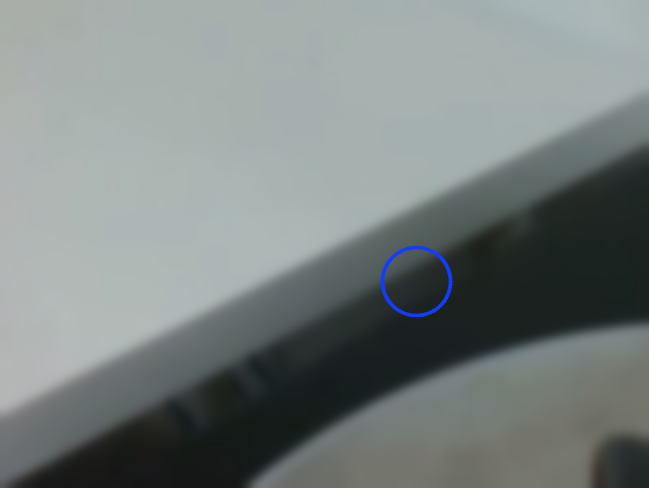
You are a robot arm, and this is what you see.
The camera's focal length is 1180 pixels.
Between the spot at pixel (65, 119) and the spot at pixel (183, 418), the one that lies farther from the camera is the spot at pixel (65, 119).
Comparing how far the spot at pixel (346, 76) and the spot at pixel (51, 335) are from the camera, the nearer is the spot at pixel (51, 335).
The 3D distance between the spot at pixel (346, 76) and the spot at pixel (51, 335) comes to 257 mm.
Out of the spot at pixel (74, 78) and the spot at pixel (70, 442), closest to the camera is the spot at pixel (70, 442).
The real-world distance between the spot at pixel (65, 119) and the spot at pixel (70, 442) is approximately 244 mm.
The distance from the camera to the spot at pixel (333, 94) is 676 mm.
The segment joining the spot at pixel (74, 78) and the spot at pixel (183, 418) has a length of 278 mm.
